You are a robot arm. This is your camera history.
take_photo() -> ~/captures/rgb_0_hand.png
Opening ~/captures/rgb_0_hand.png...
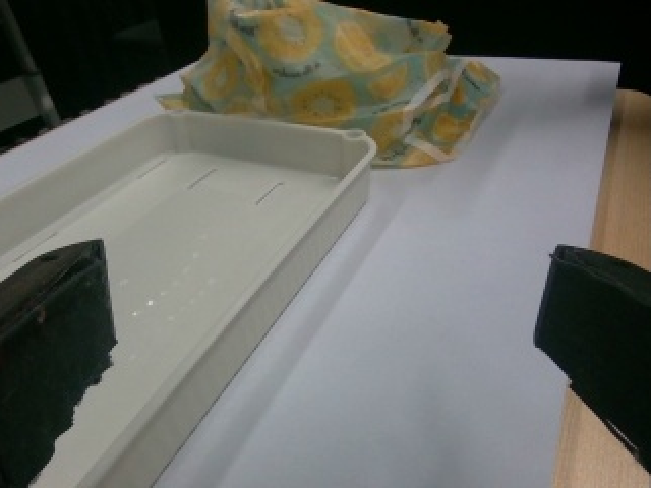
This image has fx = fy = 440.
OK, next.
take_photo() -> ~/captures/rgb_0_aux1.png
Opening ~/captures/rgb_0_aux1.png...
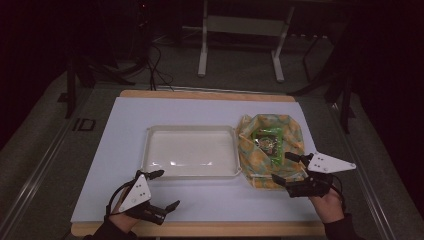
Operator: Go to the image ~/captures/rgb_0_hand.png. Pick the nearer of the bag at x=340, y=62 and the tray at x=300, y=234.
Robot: the tray
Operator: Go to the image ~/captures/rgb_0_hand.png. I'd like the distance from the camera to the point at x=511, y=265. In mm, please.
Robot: 259 mm
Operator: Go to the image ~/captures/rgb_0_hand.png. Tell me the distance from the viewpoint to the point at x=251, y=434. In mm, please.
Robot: 182 mm
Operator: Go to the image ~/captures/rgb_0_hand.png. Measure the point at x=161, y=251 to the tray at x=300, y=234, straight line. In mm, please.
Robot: 108 mm
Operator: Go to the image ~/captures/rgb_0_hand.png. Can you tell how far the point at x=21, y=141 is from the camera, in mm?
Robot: 1395 mm
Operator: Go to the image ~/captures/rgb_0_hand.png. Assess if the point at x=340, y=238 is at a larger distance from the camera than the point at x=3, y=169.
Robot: nope
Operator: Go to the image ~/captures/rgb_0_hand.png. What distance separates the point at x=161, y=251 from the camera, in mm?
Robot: 279 mm
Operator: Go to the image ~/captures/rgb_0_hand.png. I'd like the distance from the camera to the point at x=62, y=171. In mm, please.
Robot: 303 mm
